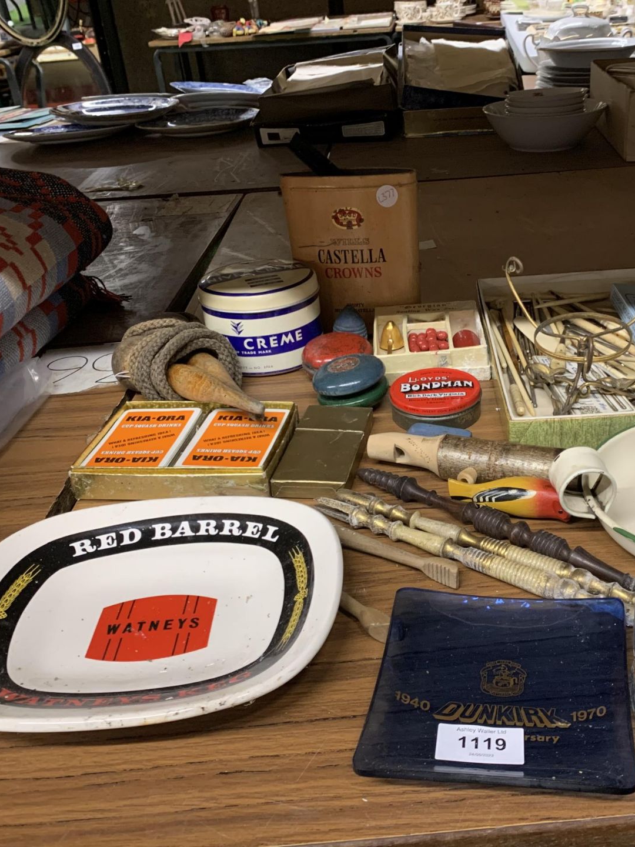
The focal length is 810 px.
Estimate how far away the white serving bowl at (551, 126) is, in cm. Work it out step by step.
Opposite edges: (483, 111), (605, 108)
Real span ≈ 21.2 cm
Span in the image = √((605 - 483)² + (111 - 108)²) = 122 px
Depth = focal length · real span / span in the image = 810 · 21.2 / 122 = 140.8 cm
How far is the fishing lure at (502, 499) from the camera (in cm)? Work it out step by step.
Opposite edges: (448, 492), (559, 500)
Real span ≈ 8.8 cm
Span in the image = √((559 - 448)² + (500 - 492)²) = 111 px
Depth = focal length · real span / span in the image = 810 · 8.8 / 111 = 64.2 cm
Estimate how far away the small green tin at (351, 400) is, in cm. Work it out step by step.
Opposite edges: (319, 403), (388, 384)
Real span ≈ 7.1 cm
Span in the image = √((388 - 319)² + (403 - 384)²) = 72 px
Depth = focal length · real span / span in the image = 810 · 7.1 / 72 = 79.9 cm
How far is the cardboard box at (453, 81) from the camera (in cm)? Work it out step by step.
Opposite edges: (399, 81), (521, 81)
Real span ≈ 26.2 cm
Span in the image = 521 - 399 = 122 px
Depth = focal length · real span / span in the image = 810 · 26.2 / 122 = 174.0 cm
